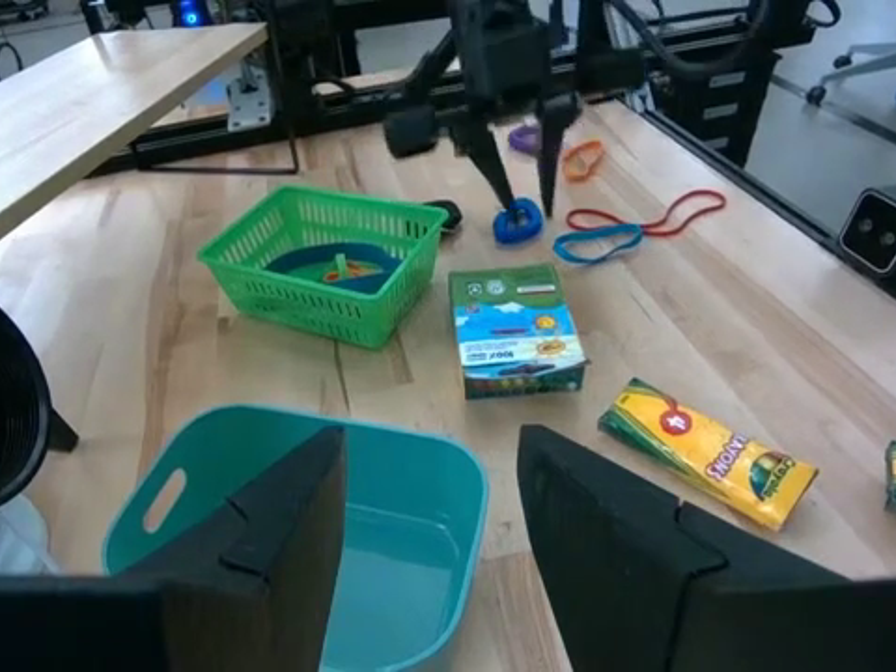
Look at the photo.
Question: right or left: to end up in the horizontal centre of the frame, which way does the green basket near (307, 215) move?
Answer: right

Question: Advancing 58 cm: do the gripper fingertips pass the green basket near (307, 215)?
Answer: yes

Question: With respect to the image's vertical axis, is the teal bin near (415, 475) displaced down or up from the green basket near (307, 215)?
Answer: down

